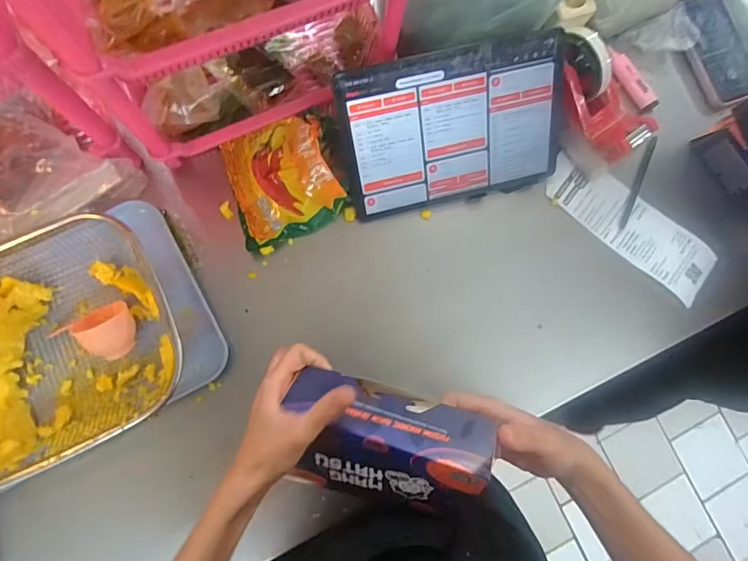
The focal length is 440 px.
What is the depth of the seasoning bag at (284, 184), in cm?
49.7
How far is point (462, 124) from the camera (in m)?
0.491
